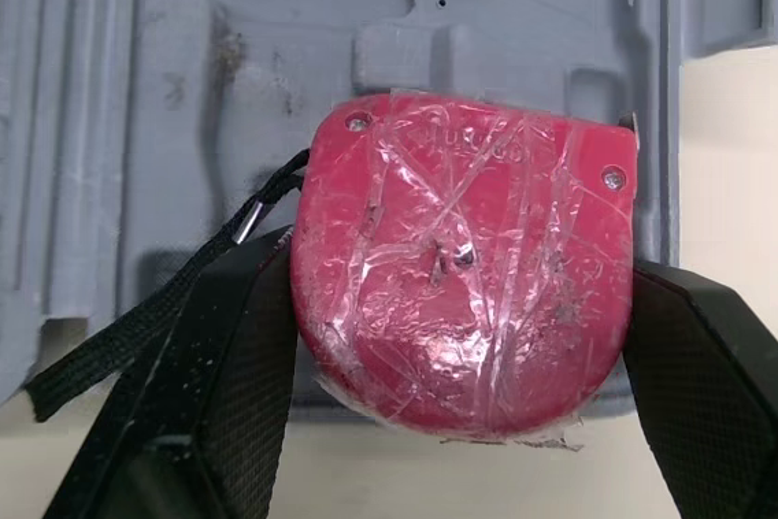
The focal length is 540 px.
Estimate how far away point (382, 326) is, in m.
0.081
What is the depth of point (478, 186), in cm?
8.9
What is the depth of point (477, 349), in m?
0.081
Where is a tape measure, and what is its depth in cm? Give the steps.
Position in the image: (459, 274)
Edge pixels: (292, 240), (630, 297)
Span in the image = √((630 − 292)² + (297 − 240)²) = 343 px
Real span ≈ 5.6 cm
Depth = focal length × real span ÷ span in the image = 540 × 5.6 ÷ 343 = 8.8 cm
